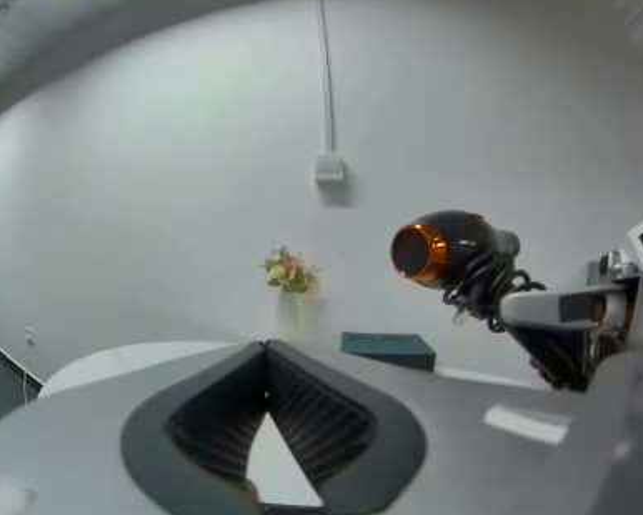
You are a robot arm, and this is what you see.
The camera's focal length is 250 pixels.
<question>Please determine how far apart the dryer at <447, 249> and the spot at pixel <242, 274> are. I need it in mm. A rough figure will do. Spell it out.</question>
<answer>six hundred seventy millimetres</answer>
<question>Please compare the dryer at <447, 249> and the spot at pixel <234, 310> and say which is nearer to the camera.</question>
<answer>the dryer at <447, 249></answer>
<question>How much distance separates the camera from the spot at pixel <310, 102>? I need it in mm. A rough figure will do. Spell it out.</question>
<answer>seven hundred sixty millimetres</answer>
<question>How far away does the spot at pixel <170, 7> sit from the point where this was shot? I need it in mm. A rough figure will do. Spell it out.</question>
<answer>seven hundred fifty-seven millimetres</answer>
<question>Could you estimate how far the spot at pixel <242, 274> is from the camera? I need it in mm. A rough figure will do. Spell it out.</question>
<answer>seven hundred ninety-six millimetres</answer>
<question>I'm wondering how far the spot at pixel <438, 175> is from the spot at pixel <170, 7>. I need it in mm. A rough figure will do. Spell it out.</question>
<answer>one thousand five hundred eleven millimetres</answer>
